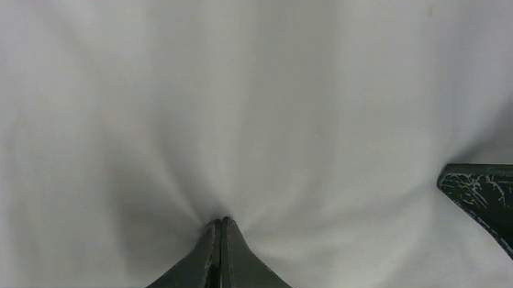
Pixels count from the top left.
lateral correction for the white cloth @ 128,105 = Left
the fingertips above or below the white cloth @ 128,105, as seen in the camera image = Below
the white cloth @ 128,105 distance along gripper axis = 2.3 cm
